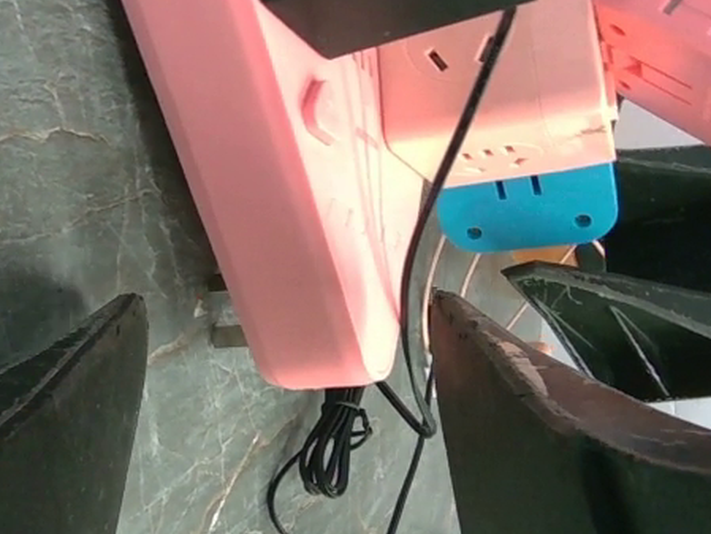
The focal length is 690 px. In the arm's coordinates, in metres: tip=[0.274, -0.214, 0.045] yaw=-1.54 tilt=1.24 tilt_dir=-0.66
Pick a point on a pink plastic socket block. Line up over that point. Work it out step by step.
Pink plastic socket block: at (306, 195)
Going straight down, the gripper lands at: (146, 297)
Gap right in the image: about 0.001 m
Gap up in the image: about 0.025 m
Image right, in the arm's axes = (cos(yaw), sin(yaw)) = (cos(-1.54), sin(-1.54)) = (0.031, -1.000)
Image up, in the arm's axes = (-sin(yaw), cos(yaw)) = (1.000, 0.031)
Move = gap right * image right + gap up * image up = 0.001 * (0.031, -1.000) + 0.025 * (1.000, 0.031) = (0.025, 0.000) m
New position = tip + move = (0.274, -0.214) + (0.025, 0.000) = (0.299, -0.214) m
Distance to move = sqrt(0.025^2 + 0.000^2) = 0.025 m
Already lined up (within 0.02 m)? 0.025 >= 0.02, so no
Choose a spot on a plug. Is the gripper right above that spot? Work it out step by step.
Plug: at (558, 208)
Going straight down, the gripper lands at: (146, 297)
Gap right in the image: about 0.138 m
Gap up in the image: about 0.018 m
Image right, in the arm's axes = (cos(yaw), sin(yaw)) = (cos(-1.54), sin(-1.54)) = (0.031, -1.000)
Image up, in the arm's axes = (-sin(yaw), cos(yaw)) = (1.000, 0.031)
Move = gap right * image right + gap up * image up = 0.138 * (0.031, -1.000) + 0.018 * (1.000, 0.031) = (0.022, -0.137) m
New position = tip + move = (0.274, -0.214) + (0.022, -0.137) = (0.296, -0.351) m
Distance to move = sqrt(0.022^2 + (-0.137)^2) = 0.139 m
Lined up (within 0.02 m)? 0.139 >= 0.02, so no
